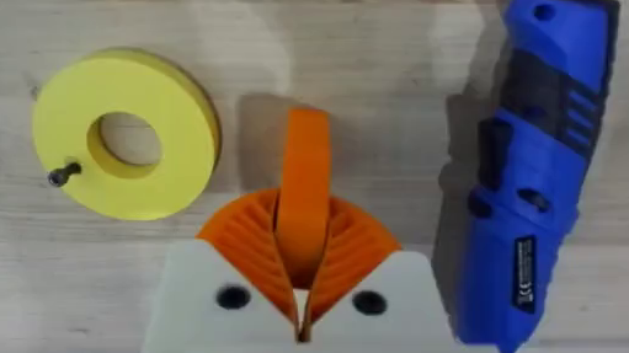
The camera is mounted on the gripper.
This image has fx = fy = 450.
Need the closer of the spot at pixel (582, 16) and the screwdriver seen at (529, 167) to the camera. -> the spot at pixel (582, 16)
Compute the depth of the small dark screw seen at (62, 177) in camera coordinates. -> 8.3 in
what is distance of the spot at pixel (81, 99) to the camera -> 8.1 in
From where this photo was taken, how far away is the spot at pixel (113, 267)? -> 10.8 in
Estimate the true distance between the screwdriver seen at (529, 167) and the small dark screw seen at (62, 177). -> 8.7 in
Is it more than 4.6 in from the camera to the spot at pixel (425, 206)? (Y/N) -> Y
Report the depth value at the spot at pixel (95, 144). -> 8.8 in
